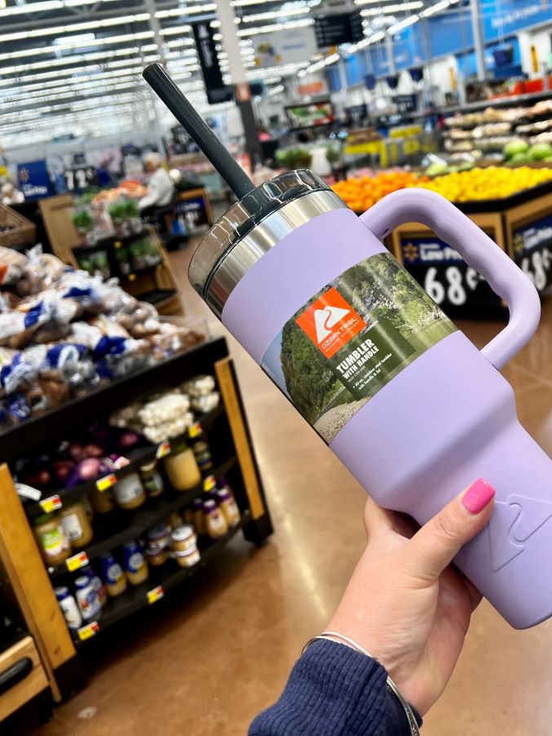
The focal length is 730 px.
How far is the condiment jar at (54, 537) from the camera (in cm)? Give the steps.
Edges: (42, 515), (60, 564)
True size: about 15.2 cm
Size in pixels = sqrt((60 - 42)^2 + (564 - 515)^2) = 52 px
Distance from the camera = focal length * true size / size in pixels = 730 * 15.2 / 52 = 213.4 cm
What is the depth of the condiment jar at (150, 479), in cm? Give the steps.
Edges: (146, 463), (158, 497)
True size: about 12.2 cm
Size in pixels = sqrt((158 - 146)^2 + (497 - 463)^2) = 36 px
Distance from the camera = focal length * true size / size in pixels = 730 * 12.2 / 36 = 247.4 cm
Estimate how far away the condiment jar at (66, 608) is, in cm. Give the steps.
Edges: (60, 585), (78, 630)
True size: about 14.3 cm
Size in pixels = sqrt((78 - 60)^2 + (630 - 585)^2) = 48 px
Distance from the camera = focal length * true size / size in pixels = 730 * 14.3 / 48 = 217.5 cm
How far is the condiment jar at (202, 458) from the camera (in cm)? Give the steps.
Edges: (198, 439), (208, 472)
True size: about 11.9 cm
Size in pixels = sqrt((208 - 198)^2 + (472 - 439)^2) = 34 px
Distance from the camera = focal length * true size / size in pixels = 730 * 11.9 / 34 = 255.5 cm
